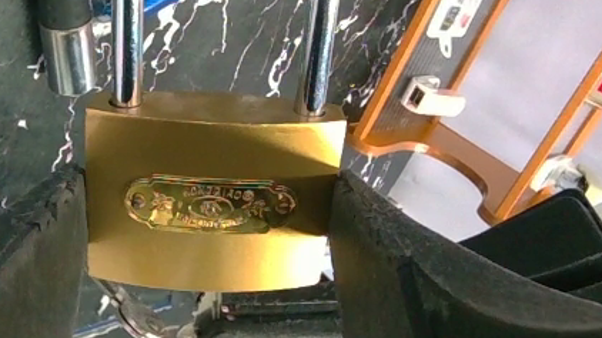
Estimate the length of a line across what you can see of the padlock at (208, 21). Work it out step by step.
Actual span ~ 4.7 cm
Endpoints: (112, 19), (335, 24)
Span in pixels = sqrt((335 - 112)**2 + (24 - 19)**2) = 223 px
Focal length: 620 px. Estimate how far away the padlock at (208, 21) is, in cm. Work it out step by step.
Distance = focal length * actual span / span in pixels = 620 * 4.7 / 223 = 13.1 cm
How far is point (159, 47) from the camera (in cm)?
36.2
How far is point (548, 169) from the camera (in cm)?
53.1
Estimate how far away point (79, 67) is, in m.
0.297
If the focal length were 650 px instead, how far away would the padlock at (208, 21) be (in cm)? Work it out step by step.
Distance = focal length * actual span / span in pixels = 650 * 4.7 / 223 = 13.7 cm
